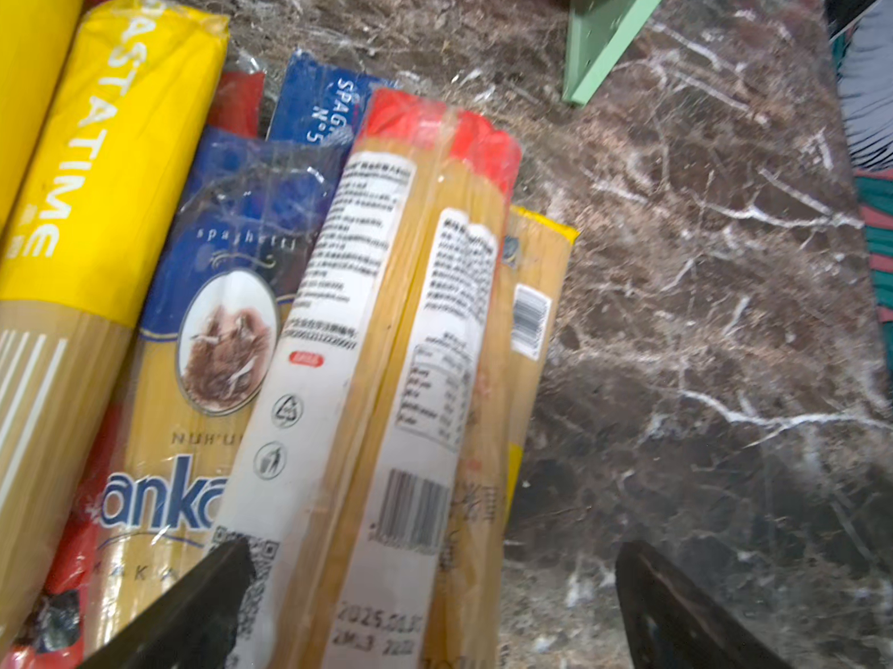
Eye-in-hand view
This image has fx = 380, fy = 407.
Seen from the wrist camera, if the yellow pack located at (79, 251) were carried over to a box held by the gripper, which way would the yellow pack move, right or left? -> right
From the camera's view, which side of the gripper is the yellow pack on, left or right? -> left
